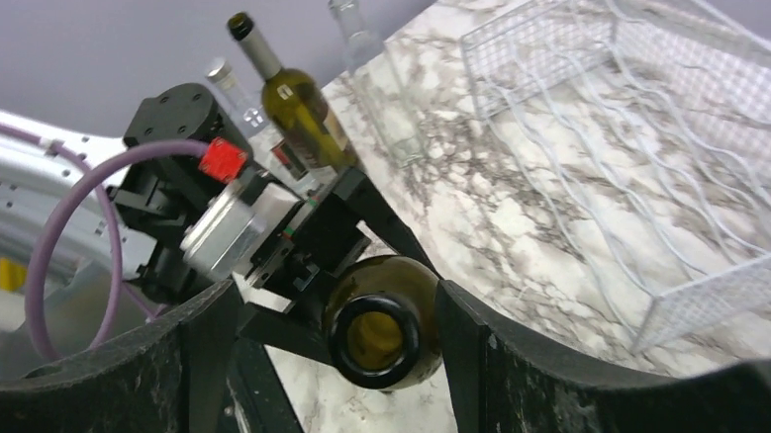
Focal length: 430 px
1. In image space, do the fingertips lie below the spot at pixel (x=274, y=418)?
No.
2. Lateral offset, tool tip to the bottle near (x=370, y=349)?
Right 1.3 cm.
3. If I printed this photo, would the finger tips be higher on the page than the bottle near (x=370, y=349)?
Yes.
